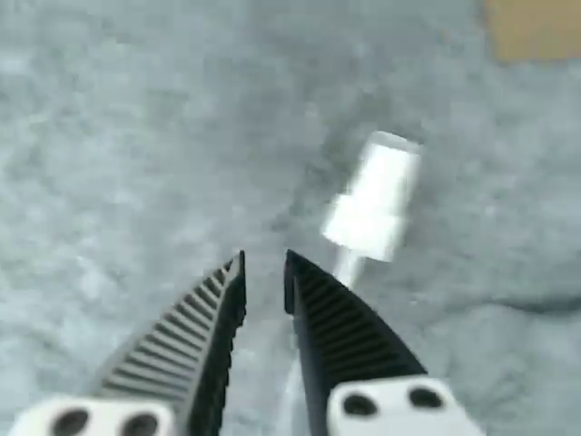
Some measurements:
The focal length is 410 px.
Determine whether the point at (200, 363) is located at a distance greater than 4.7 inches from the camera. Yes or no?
No.
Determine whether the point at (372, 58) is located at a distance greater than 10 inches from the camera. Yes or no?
No.
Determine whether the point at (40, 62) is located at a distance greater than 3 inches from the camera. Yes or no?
Yes.
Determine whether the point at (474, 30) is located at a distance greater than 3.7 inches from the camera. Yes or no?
Yes.
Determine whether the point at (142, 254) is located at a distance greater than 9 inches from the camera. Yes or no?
No.
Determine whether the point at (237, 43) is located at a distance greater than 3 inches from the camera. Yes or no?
Yes.
